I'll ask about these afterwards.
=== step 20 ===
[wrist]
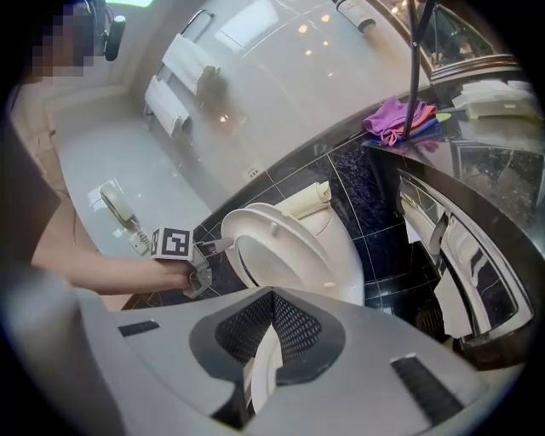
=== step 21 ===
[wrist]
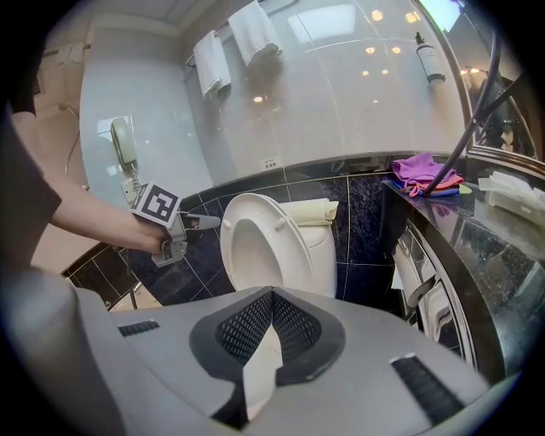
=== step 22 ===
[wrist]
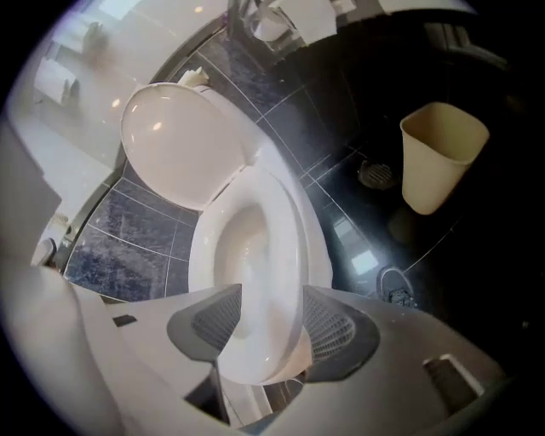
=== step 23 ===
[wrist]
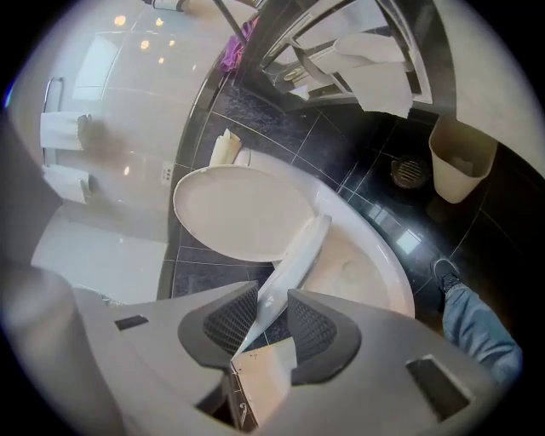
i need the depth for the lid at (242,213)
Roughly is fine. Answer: The camera is 41 cm from the lid at (242,213).
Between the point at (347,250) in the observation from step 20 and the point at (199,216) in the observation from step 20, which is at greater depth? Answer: The point at (199,216) in the observation from step 20 is farther.
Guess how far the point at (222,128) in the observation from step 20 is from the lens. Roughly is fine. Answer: It's about 44 cm away.
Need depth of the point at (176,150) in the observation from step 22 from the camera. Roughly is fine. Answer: The depth is 31 cm.
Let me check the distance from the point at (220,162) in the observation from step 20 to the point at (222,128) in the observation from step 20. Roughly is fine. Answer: Roughly 15 cm.
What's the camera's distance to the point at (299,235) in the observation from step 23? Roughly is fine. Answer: Close to 46 cm.
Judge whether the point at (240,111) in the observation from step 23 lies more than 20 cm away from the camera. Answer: yes
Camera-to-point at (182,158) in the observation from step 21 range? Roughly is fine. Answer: About 54 cm.
